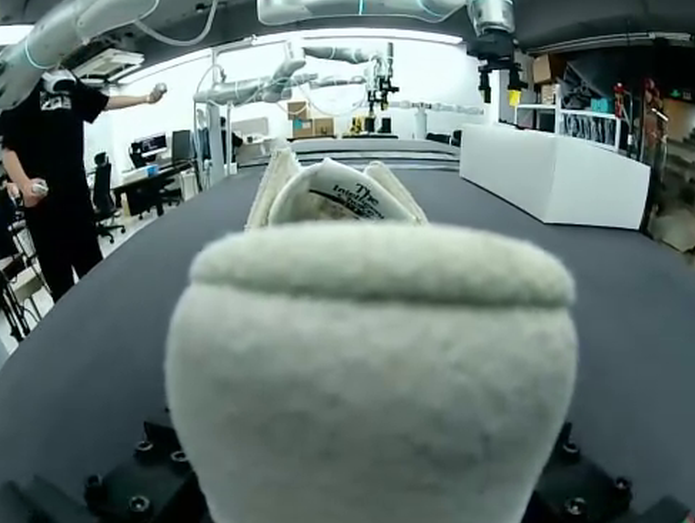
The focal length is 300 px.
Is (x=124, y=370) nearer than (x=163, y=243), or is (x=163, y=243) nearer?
(x=124, y=370)

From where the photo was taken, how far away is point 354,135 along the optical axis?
3501 mm

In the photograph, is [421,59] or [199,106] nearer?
[199,106]

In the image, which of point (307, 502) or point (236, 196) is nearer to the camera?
point (307, 502)

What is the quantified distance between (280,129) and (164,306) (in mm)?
4314

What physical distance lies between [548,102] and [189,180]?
460.8 cm

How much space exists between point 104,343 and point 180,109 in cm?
513.2

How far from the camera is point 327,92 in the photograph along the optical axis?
3.413 meters

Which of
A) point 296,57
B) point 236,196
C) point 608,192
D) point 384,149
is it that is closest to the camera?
point 608,192

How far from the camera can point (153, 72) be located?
3549 mm

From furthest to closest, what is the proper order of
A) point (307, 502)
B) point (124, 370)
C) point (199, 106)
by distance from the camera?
1. point (199, 106)
2. point (124, 370)
3. point (307, 502)

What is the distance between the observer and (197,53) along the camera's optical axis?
354.6cm

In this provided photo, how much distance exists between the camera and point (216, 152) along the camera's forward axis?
1.840 m

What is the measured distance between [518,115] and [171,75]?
5.688 meters

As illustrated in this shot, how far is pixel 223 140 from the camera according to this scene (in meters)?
1.890

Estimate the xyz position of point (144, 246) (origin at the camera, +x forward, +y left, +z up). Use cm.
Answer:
(36.8, 29.8, 2.7)

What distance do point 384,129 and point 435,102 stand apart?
983mm

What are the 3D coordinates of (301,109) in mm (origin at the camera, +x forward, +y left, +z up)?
(3716, 637, 2093)

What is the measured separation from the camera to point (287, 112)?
11.992ft

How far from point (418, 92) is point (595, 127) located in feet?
8.061

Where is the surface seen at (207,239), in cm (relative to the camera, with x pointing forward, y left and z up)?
(37.3, 18.8, 3.2)

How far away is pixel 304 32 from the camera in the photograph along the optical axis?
138.75 inches

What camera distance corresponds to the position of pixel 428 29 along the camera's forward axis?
3.446m
